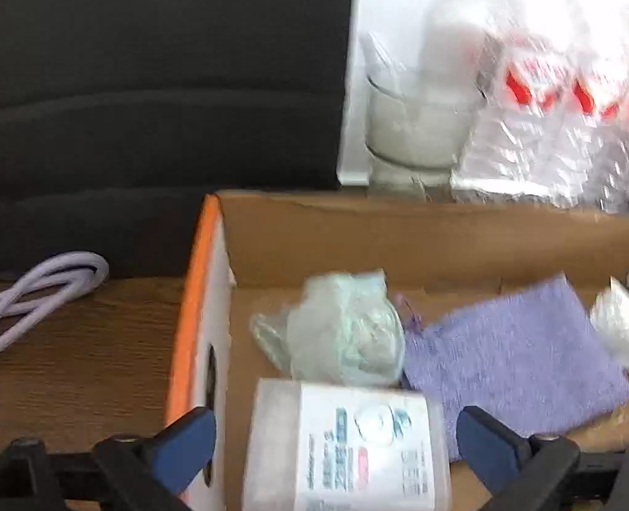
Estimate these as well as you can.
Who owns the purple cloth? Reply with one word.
Unknown
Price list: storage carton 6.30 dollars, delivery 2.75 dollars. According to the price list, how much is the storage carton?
6.30 dollars
Estimate the distance between the camera and the table @ (33, 379). Report lengths in metres.
0.232 m
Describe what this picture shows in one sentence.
A gripper reaches toward an open cardboard box holding a purple cloth, a crumpled pale plastic wad and a labelled package, with a glass and clear plastic bottles behind it.
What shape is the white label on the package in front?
The label is rectangular.
